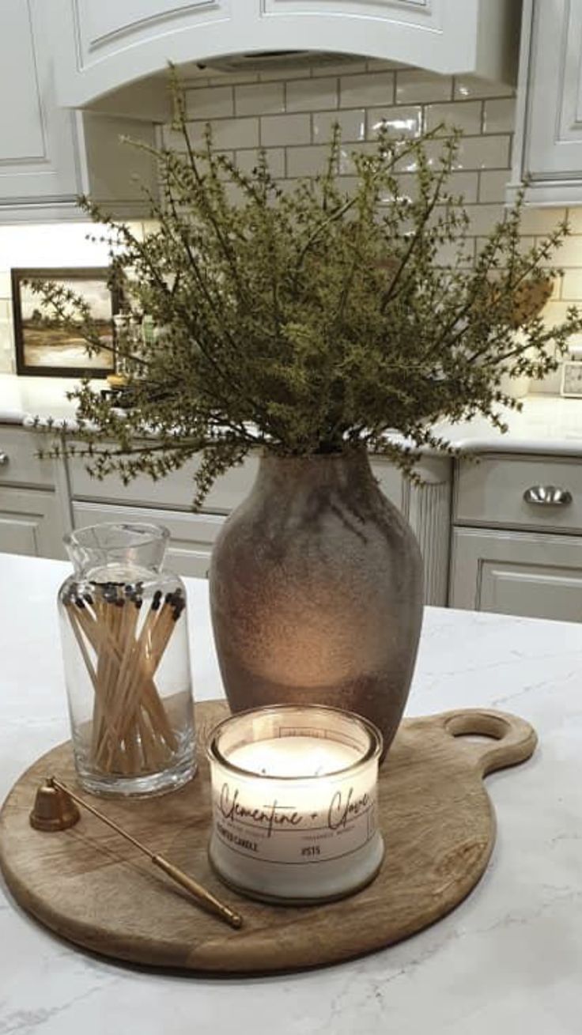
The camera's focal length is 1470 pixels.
Work out how long the glass jar with matches is. Round it. Tell me briefly. -> Physically, the glass jar with matches is about 16 cm in length.
open gripper how much for the candle in glass jar? Round it. Tell me briefly. -> Side to side, the width of the candle in glass jar is about 9 cm.
What depth would a depth sensor at the camera report for the glass jar with matches? Round it. Tell me briefly. -> In camera coordinates, the glass jar with matches has a depth of 85 cm.
I'd like to know the width of the glass jar with matches. Round it. Tell me briefly. -> The width across the glass jar with matches works out to 7 cm.
Set the gripper width for the brown glazed vase at pixel column 318, row 591: how wide is it? Round it. Tell me briefly. -> Edge to edge, the brown glazed vase at pixel column 318, row 591 spans 15 cm.
